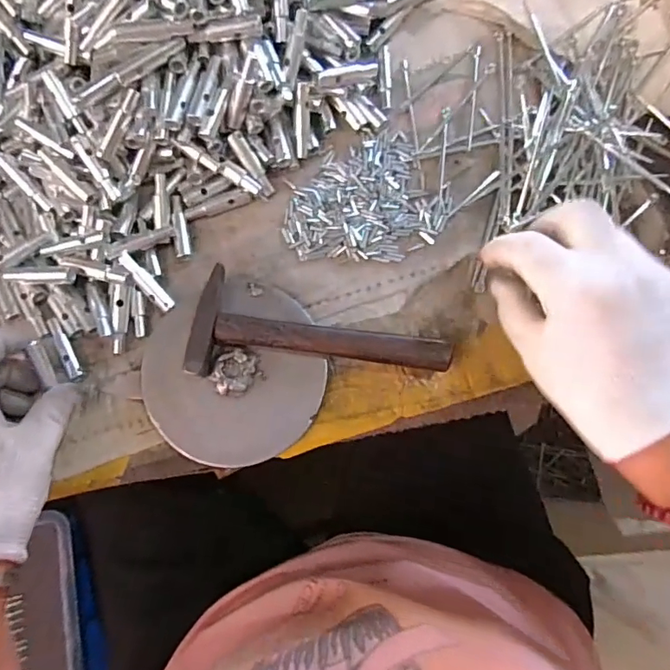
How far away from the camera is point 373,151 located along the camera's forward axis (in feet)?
1.236

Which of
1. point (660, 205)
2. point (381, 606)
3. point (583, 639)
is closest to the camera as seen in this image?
point (381, 606)

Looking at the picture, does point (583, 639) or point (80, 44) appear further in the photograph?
point (583, 639)

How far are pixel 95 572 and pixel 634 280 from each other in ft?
1.740

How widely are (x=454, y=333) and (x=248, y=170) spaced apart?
0.189 meters

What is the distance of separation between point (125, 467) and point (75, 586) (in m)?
0.245

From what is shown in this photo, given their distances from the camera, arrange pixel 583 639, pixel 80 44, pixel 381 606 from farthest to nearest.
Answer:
pixel 583 639
pixel 80 44
pixel 381 606

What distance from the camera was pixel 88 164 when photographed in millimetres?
343

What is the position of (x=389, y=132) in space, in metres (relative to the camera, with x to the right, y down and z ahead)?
(0.038, -0.150, 0.380)

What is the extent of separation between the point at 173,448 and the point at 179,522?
0.670ft

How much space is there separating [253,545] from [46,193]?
1.252ft

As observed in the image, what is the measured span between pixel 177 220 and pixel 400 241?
6.47 inches

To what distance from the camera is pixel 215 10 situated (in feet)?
1.068

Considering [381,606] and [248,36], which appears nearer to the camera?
[381,606]

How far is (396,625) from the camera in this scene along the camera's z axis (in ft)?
0.925

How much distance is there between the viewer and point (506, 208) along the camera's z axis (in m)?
0.373

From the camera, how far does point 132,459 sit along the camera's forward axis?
1.121 feet

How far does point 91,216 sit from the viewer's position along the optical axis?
1.151 feet

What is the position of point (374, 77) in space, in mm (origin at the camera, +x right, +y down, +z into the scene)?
(27, -189, 375)

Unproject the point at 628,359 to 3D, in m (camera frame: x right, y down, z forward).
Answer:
(0.142, 0.012, 0.263)

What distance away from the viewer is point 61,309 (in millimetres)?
350

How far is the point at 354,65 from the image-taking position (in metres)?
0.370
